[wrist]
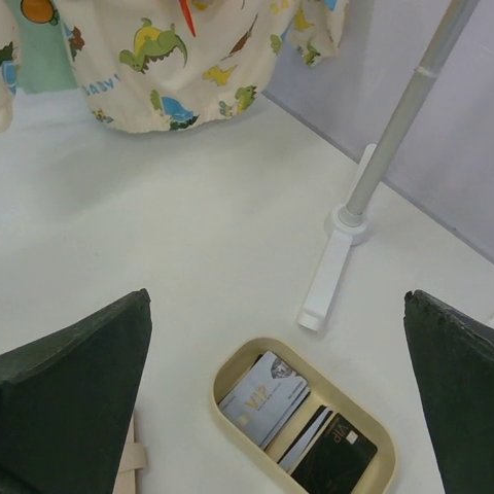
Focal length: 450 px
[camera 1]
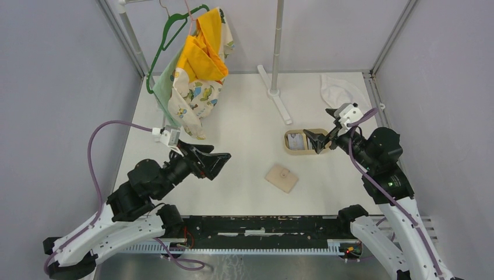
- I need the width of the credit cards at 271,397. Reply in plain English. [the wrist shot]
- The span of the credit cards at 271,397 from edge to edge is 8.0 cm.
